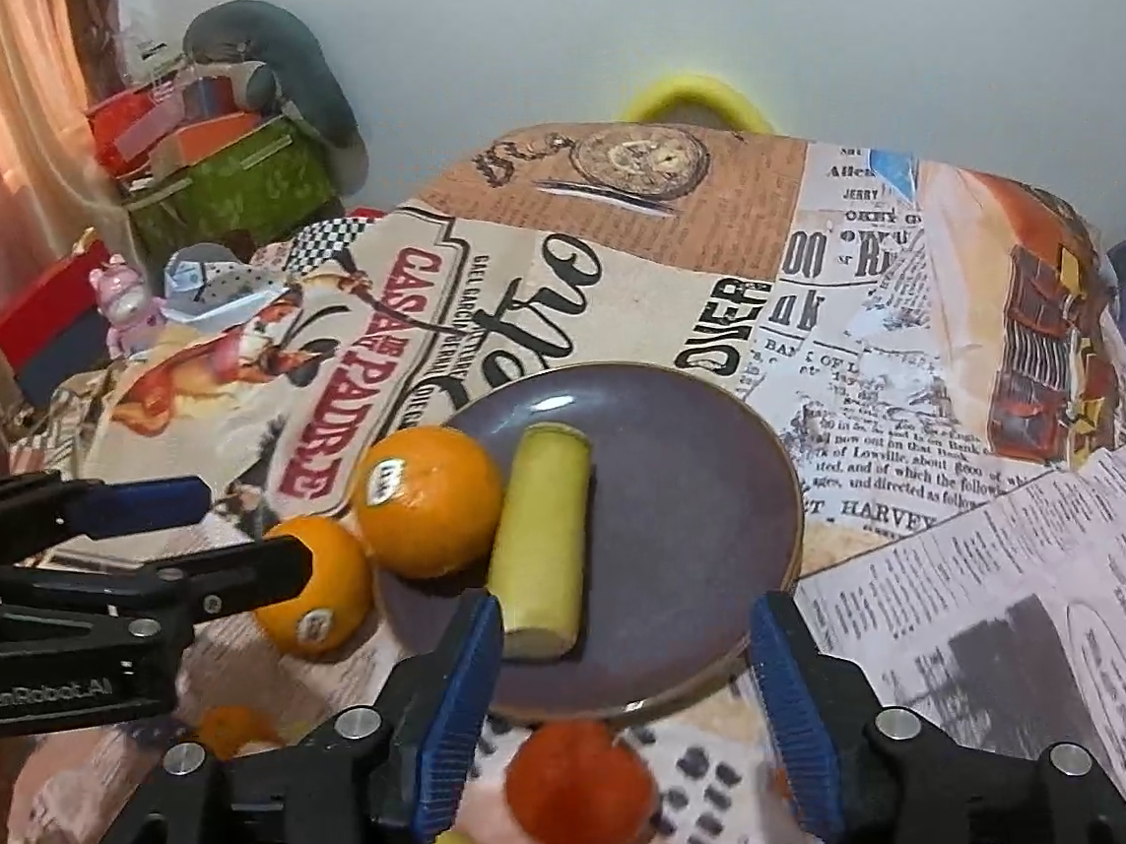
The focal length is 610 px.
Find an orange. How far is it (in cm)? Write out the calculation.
Position in the image: (430, 493)
Edge pixels: (403, 430), (456, 571)
Size in pixels = √((456 − 403)² + (571 − 430)²) = 151 px
Physical size ≈ 6.4 cm
Depth = focal length × physical size ÷ size in pixels = 610 × 6.4 ÷ 151 = 25.9 cm
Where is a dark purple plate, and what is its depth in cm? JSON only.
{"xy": [697, 511], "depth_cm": 27.2}
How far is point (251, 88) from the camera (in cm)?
108.0
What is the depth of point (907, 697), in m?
0.21
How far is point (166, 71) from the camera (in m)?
1.14
